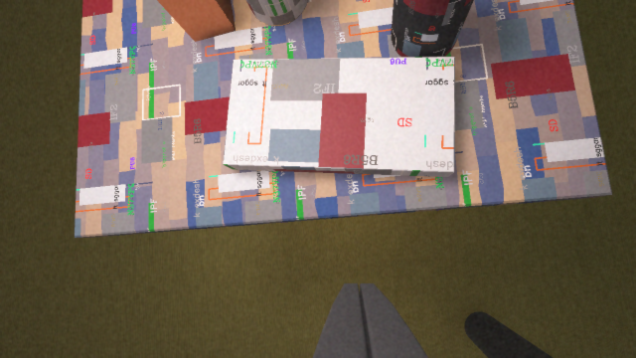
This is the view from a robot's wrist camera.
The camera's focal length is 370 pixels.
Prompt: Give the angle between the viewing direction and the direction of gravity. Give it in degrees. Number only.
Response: 12

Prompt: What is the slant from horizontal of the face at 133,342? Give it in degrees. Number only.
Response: 0

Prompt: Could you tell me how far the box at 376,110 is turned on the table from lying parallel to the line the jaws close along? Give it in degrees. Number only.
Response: 3

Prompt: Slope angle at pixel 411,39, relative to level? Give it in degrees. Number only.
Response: 90

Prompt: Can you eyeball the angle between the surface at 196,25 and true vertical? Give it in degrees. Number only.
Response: 0

